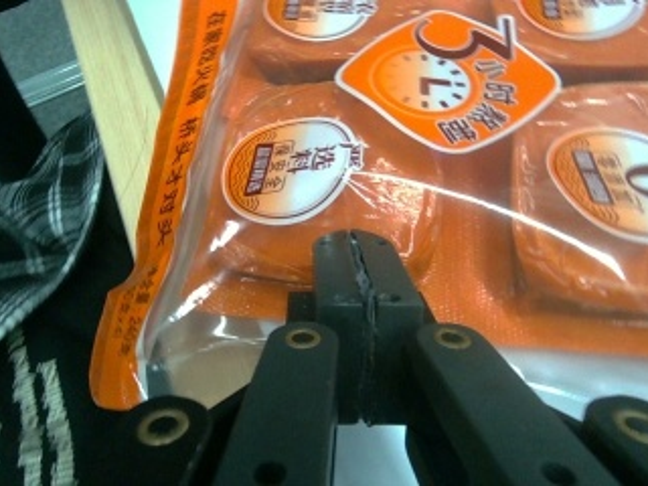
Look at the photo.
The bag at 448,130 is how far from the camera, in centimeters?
12.0 centimeters
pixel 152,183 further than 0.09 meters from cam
Yes
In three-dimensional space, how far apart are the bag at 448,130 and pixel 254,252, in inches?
2.5 inches
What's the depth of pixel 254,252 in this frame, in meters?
0.122 meters
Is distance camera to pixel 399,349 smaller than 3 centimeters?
No
